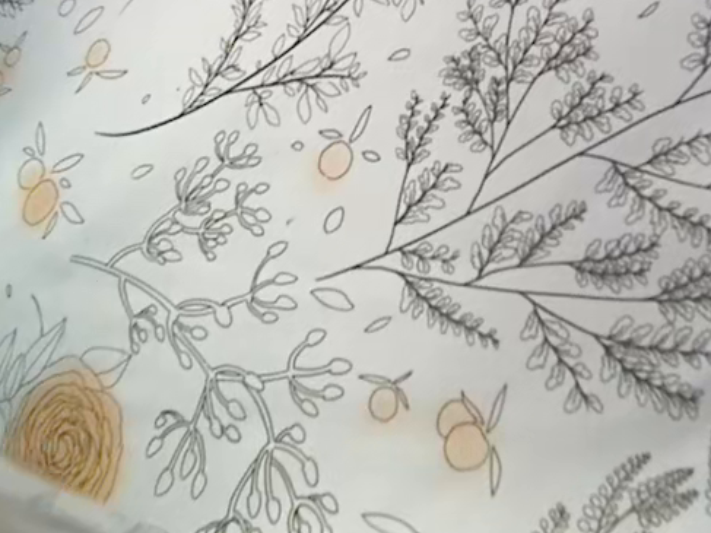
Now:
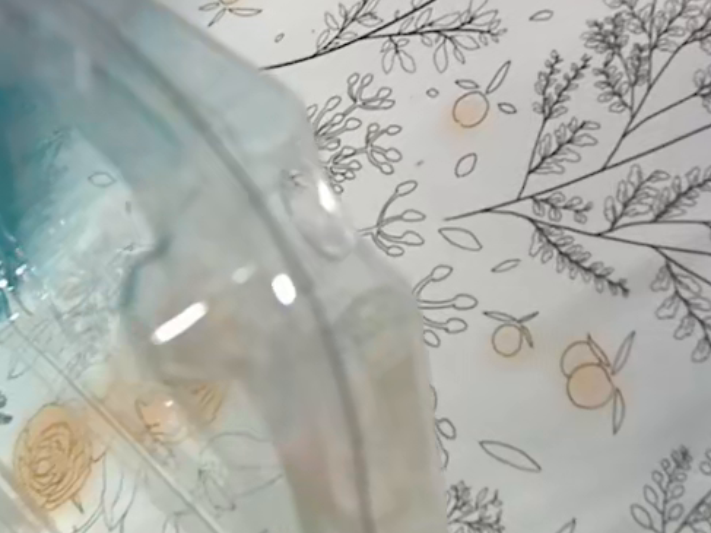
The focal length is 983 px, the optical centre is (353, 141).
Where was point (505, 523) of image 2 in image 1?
out of view
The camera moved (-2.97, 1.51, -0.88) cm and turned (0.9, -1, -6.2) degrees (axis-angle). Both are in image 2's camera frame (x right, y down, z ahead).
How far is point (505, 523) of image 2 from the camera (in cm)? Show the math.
Match in image 1: out of view, so can't triangulate
Estimated depth ≈ 20.2 cm
